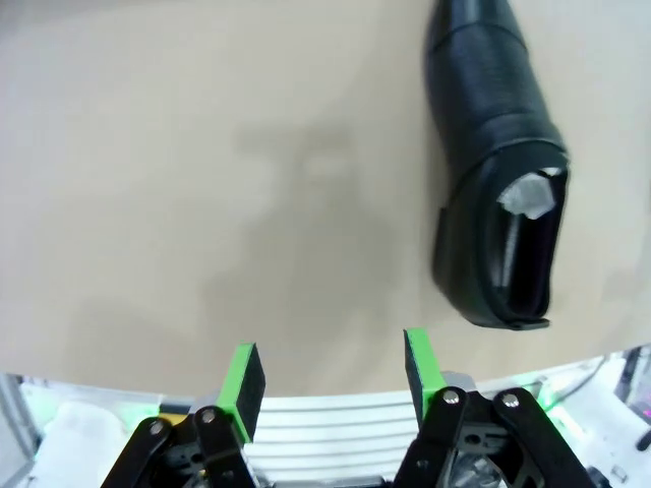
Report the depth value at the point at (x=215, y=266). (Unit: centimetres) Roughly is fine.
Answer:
26 centimetres
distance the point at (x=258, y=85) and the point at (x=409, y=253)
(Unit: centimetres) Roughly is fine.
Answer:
17 centimetres
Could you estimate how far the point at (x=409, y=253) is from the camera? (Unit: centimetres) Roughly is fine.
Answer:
28 centimetres
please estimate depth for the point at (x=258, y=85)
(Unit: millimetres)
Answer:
238 millimetres
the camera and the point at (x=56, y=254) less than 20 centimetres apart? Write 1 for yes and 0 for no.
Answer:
0
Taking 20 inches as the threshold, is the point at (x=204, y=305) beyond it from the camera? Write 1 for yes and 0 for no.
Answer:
0
